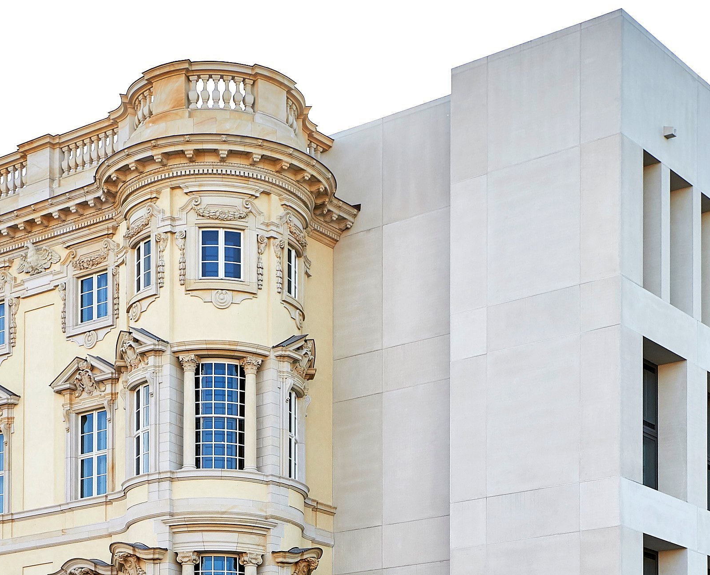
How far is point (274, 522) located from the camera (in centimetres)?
3448

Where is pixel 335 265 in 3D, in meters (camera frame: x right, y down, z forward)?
(-0.48, -0.56, 39.70)

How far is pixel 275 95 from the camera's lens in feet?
123

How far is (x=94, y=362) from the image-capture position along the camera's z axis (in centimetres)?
3714

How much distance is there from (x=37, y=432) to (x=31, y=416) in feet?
1.39

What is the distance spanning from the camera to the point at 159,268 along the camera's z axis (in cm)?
3571

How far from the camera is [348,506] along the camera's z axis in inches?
1484

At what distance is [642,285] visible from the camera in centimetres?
3492

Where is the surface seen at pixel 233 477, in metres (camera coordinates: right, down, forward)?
(-2.62, 4.10, 34.39)

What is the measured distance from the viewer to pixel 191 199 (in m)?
35.9

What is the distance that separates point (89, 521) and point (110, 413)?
254 centimetres

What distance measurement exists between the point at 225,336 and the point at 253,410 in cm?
176

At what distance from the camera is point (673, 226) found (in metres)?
37.1

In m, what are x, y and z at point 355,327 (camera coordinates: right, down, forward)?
(0.02, 0.98, 38.78)

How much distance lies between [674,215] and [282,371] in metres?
9.76

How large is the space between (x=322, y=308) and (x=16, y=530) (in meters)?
9.02

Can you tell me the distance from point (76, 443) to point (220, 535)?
528 centimetres

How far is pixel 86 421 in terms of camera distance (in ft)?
124
